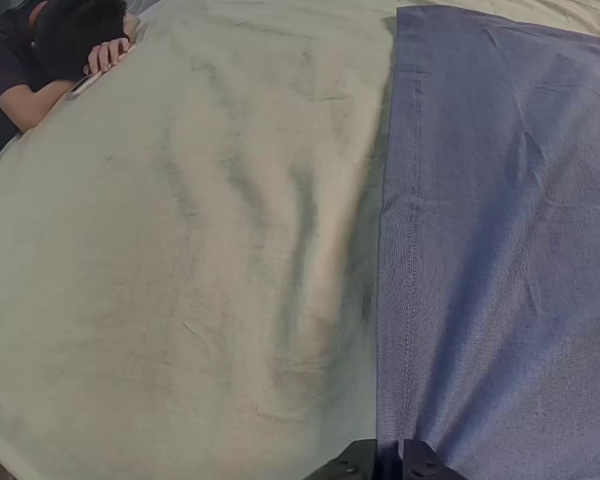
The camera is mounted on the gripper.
More than 400 mm between the camera and pixel (374,201)? Reply YES or NO.
NO.
Which lies at a shorter distance from the camera: pixel (239,468) or pixel (470,75)?
Pixel (239,468).
Which of pixel (230,204) and pixel (128,398) is at the front, depth-wise?
Pixel (128,398).
From where the camera stands, is pixel (550,260) or pixel (110,242) closer?
Pixel (550,260).
Give the 3D distance separating pixel (550,260) and pixel (374,201).
Around 102 mm.
